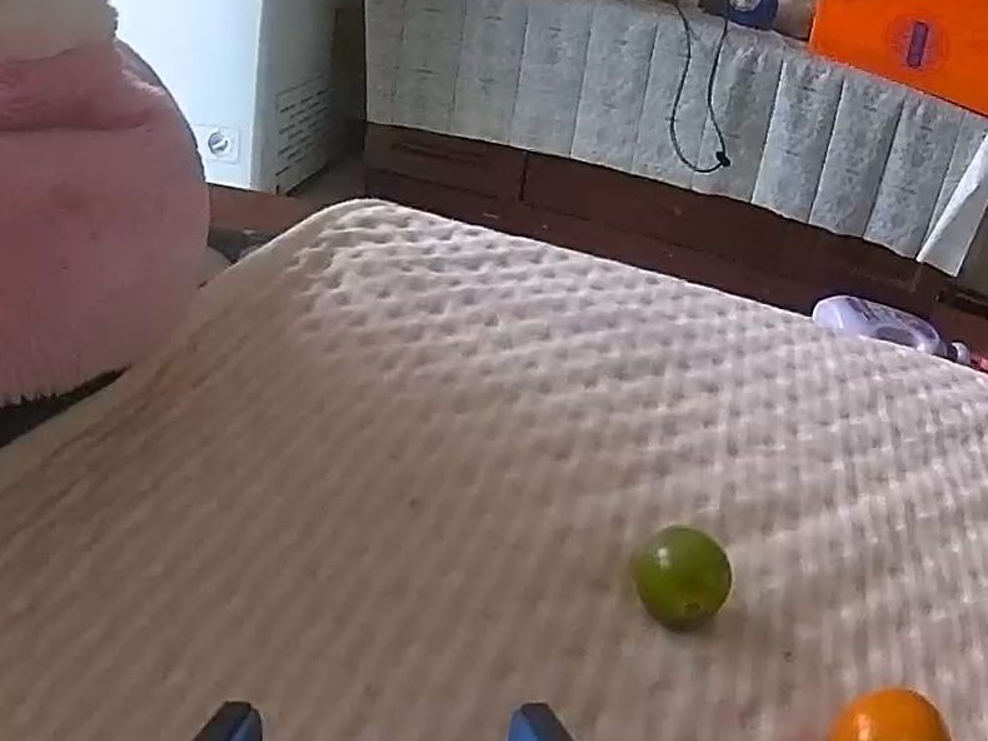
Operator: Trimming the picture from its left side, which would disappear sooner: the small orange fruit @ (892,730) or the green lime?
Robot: the green lime
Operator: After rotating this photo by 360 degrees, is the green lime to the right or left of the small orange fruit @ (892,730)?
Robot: left
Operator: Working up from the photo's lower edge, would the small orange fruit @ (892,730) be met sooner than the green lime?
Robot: yes
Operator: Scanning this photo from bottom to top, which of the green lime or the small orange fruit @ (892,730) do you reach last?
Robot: the green lime
